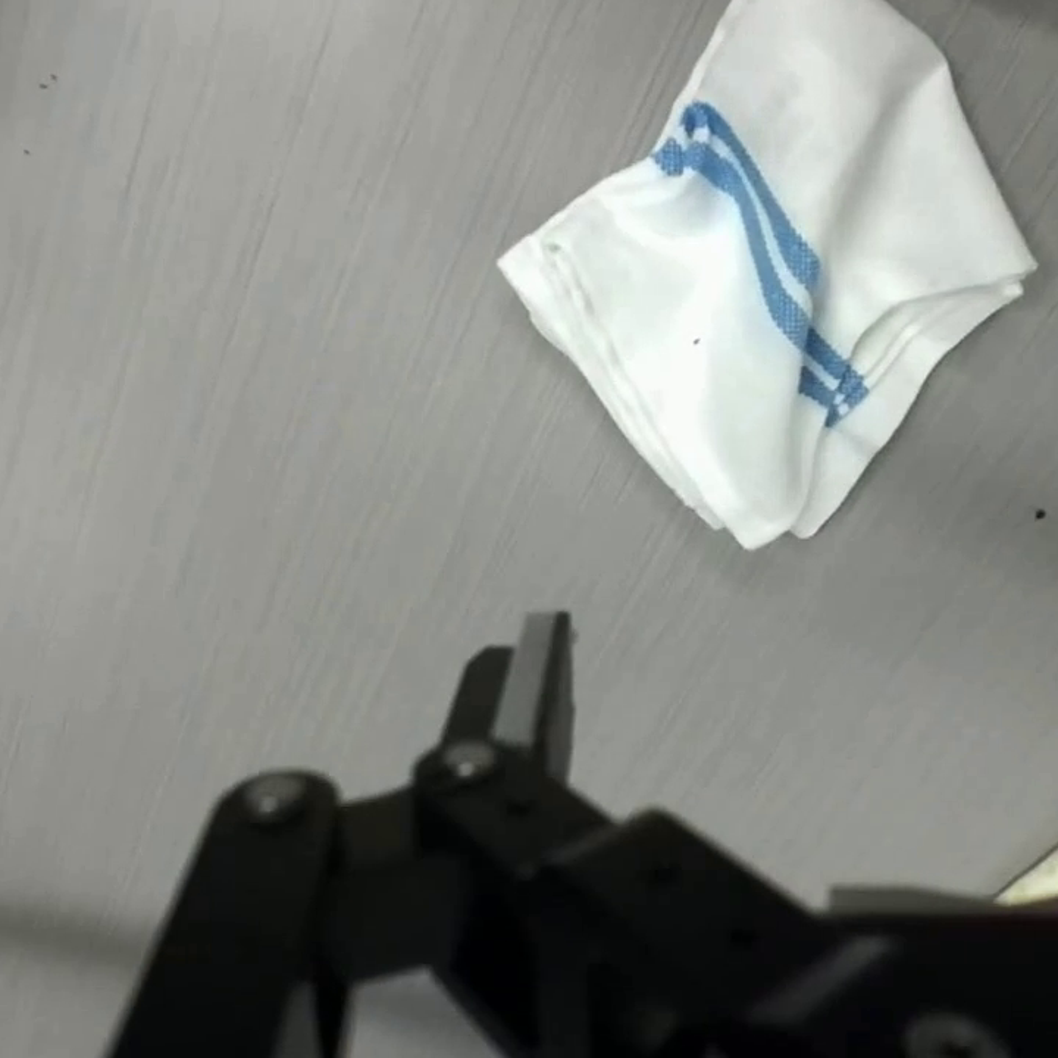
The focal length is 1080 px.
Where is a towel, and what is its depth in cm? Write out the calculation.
Position in the image: (773, 279)
Opposite edges: (623, 433), (949, 72)
Span in pixels = √((949 − 623)² + (433 − 72)²) = 486 px
Real span ≈ 17.1 cm
Depth = focal length × real span / span in pixels = 1080 × 17.1 / 486 = 38.0 cm
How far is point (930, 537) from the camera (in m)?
0.453
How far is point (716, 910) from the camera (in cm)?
8.7
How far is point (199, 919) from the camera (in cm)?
9.0
